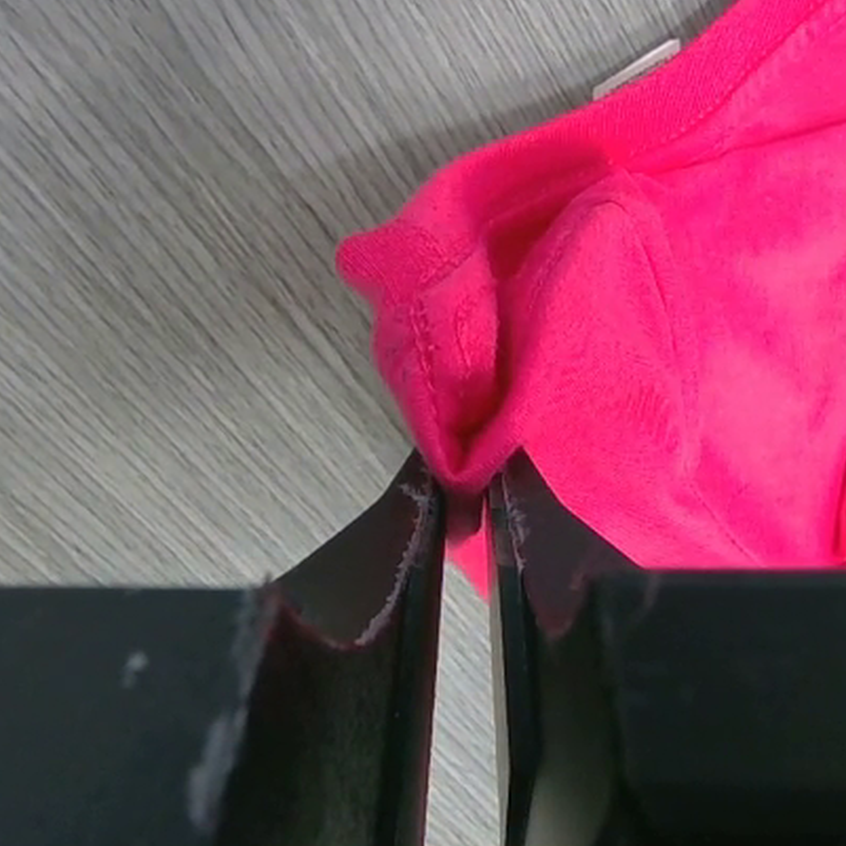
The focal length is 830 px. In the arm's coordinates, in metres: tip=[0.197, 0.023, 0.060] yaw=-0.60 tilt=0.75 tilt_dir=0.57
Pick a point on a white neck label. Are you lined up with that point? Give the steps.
White neck label: at (636, 66)
Spot straight below the gripper: (400, 399)
Error right in the picture: about 0.057 m
Error up in the picture: about 0.076 m
Picture right, in the arm's axes = (cos(yaw), sin(yaw)) = (cos(-0.60), sin(-0.60)) = (0.825, -0.565)
Picture up, in the arm's axes = (-sin(yaw), cos(yaw)) = (0.565, 0.825)
Move = error right * picture right + error up * picture up = 0.057 * (0.825, -0.565) + 0.076 * (0.565, 0.825) = (0.090, 0.030) m
Goal = tip + move = (0.197, 0.023) + (0.090, 0.030) = (0.287, 0.053) m
Length of the move = sqrt(0.090^2 + 0.030^2) = 0.095 m
Lined up (within 0.02 m)? 0.095 >= 0.02, so no
